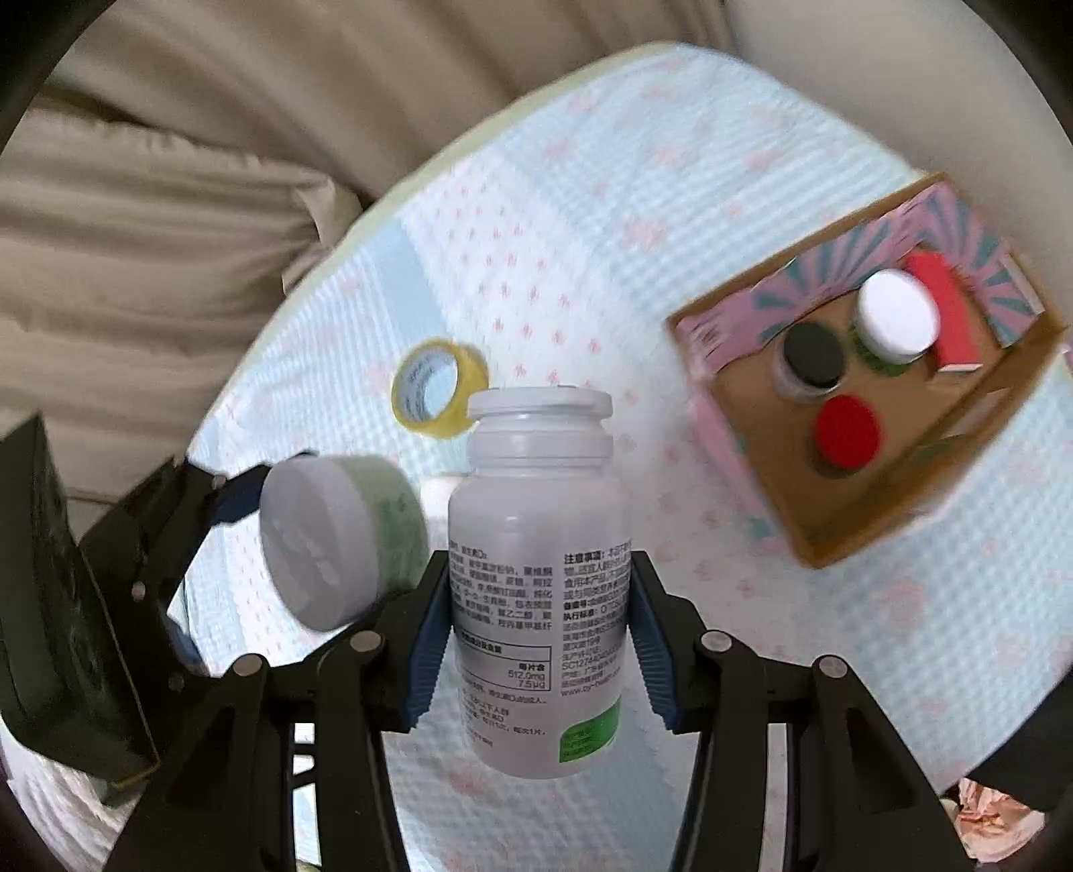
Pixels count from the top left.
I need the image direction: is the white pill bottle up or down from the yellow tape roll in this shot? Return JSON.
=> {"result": "down"}
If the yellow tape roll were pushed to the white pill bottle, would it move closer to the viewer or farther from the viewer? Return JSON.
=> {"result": "closer"}
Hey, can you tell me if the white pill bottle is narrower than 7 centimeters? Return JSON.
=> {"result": true}
